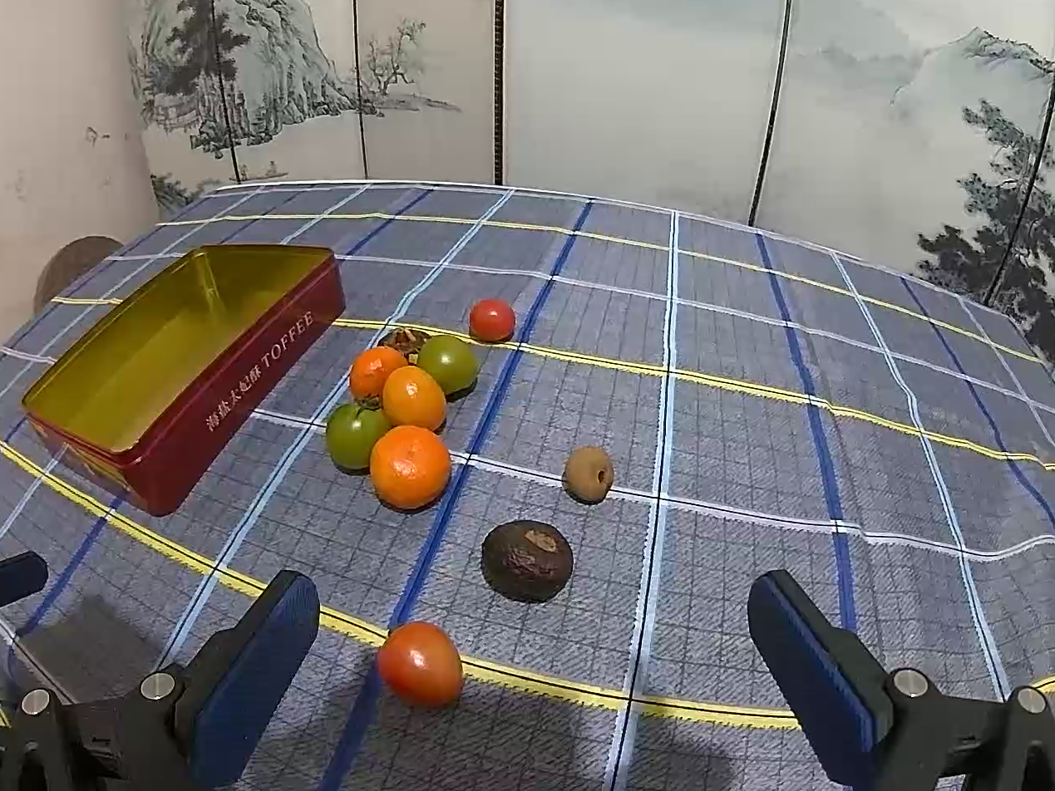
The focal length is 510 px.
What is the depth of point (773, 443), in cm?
29.2
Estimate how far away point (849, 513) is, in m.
0.250
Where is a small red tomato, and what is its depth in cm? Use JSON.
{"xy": [418, 661], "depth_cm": 16.9}
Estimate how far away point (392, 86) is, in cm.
95.8
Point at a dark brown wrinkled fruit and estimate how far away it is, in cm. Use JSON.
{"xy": [525, 557], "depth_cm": 20.3}
